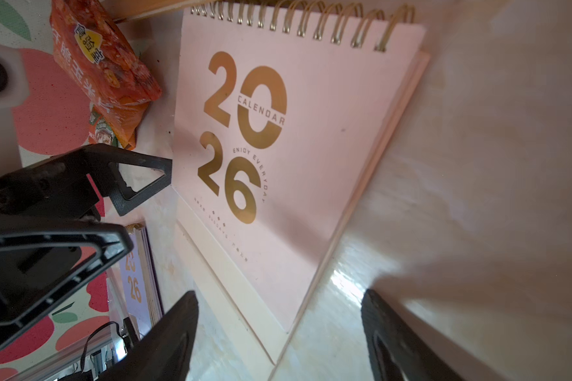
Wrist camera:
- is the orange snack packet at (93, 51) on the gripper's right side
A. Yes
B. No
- B
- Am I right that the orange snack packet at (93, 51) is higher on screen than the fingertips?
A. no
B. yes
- B
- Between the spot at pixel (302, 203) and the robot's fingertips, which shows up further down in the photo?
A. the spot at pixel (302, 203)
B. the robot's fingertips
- B
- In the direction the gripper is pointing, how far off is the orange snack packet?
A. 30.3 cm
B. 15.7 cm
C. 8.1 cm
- B
